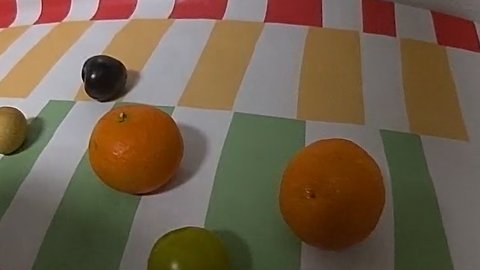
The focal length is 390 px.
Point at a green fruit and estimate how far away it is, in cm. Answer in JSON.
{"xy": [187, 263], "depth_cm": 12.7}
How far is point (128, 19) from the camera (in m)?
0.299
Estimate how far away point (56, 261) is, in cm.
15.5
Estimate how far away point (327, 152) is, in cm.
13.5
